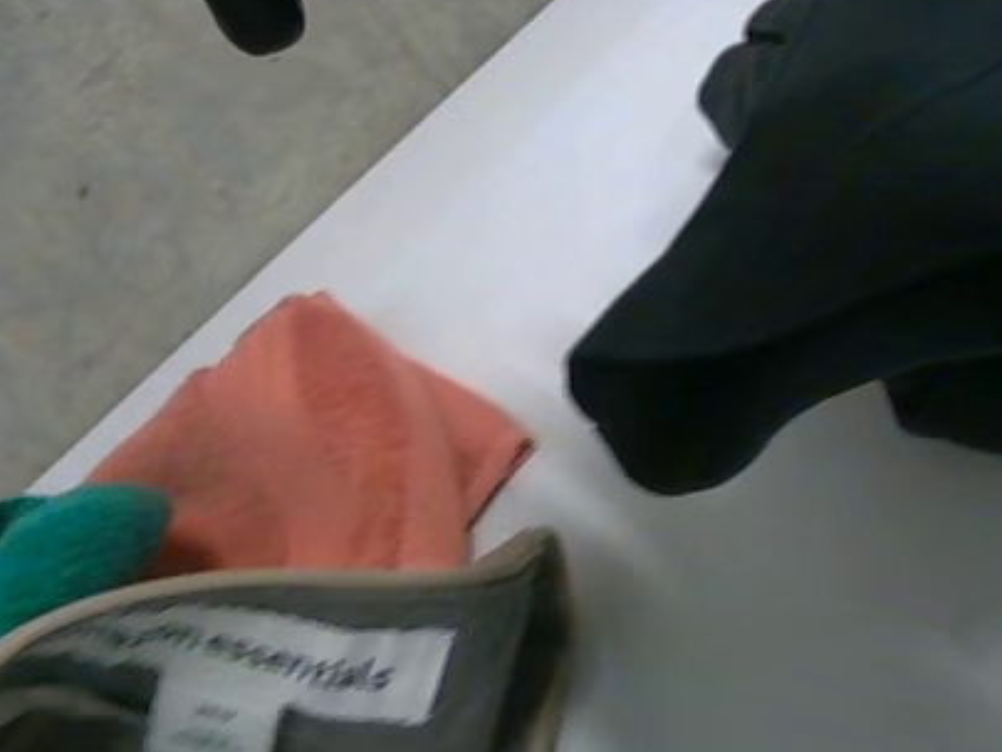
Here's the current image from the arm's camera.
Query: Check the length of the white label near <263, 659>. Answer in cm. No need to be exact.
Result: 6 centimetres
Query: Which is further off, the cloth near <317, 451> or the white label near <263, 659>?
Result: the cloth
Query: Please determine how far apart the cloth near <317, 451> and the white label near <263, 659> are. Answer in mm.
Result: 125 millimetres
